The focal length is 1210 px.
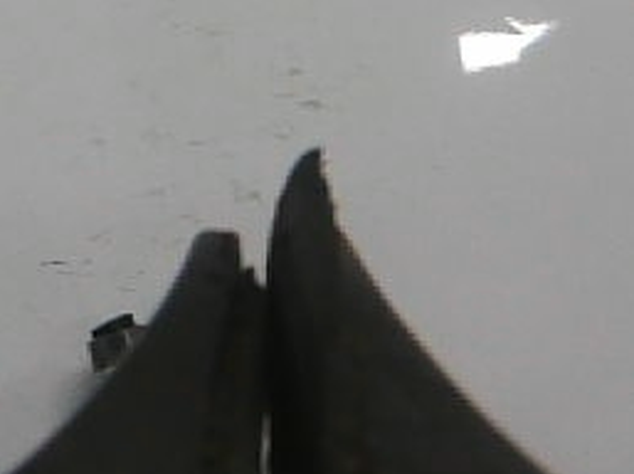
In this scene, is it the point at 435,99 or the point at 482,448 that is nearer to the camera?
the point at 482,448

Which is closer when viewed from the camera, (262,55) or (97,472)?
(97,472)

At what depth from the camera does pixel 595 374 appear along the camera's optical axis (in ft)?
1.199

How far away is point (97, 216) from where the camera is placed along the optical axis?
1.216ft

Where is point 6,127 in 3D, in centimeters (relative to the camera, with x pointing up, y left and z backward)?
(3.3, 9.6, -37.0)

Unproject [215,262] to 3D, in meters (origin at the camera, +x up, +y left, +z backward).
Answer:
(-0.002, 0.010, -0.119)

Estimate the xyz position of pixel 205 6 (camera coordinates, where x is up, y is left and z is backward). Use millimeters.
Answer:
(70, 34, -365)

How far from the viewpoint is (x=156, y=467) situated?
0.266 ft

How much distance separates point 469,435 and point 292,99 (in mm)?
285

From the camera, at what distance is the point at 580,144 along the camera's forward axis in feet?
1.188

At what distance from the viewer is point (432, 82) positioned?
0.363m

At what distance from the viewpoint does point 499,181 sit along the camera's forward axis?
364 mm

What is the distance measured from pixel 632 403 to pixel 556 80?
0.312ft

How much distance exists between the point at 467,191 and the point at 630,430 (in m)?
0.081

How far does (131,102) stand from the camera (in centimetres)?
36.8

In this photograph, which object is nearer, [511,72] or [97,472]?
[97,472]

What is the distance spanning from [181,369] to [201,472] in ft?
0.059

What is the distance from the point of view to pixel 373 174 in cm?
36.6

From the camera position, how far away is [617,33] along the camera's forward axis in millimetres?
359

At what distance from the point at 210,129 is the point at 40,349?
83mm

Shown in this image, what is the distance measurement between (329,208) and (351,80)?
24.6cm
